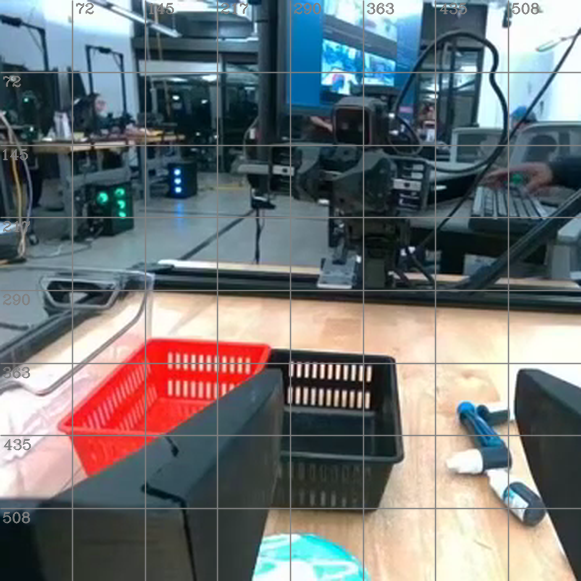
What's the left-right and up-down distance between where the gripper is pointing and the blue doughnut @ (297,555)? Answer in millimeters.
38 mm to the left; 169 mm down
